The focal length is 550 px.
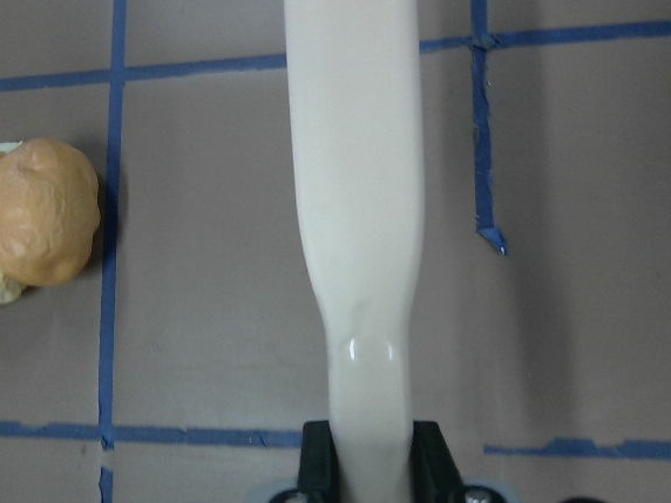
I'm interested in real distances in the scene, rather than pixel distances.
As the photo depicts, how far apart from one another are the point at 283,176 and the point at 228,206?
4.1cm

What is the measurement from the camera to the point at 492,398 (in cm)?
31.3

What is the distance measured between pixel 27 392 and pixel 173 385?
0.10 metres

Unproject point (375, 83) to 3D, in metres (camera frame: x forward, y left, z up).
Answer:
(0.151, -0.011, 0.046)

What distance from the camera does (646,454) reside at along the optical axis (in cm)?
29.5

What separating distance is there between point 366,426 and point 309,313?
197 millimetres

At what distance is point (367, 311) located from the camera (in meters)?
0.15

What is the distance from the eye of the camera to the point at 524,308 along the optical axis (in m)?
0.32

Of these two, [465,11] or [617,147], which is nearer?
[617,147]

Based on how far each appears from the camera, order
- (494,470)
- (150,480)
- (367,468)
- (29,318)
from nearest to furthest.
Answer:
(367,468) < (494,470) < (150,480) < (29,318)

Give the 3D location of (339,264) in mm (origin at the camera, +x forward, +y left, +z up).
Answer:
(149, -1, -4)

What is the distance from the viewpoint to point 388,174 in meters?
0.15

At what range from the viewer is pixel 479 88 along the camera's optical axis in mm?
336

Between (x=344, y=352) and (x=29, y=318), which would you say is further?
(x=29, y=318)

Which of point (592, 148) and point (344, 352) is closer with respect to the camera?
point (344, 352)

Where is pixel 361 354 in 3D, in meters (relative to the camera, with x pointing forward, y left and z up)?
(0.145, -0.007, -0.027)

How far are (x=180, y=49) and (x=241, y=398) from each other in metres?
0.24

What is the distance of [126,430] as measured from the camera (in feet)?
1.14

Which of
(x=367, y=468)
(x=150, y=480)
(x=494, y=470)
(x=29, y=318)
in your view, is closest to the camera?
(x=367, y=468)

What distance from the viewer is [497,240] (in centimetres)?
32.2

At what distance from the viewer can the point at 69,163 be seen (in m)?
0.33

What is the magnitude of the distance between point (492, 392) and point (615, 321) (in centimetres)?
7.9

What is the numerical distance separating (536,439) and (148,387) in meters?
0.24
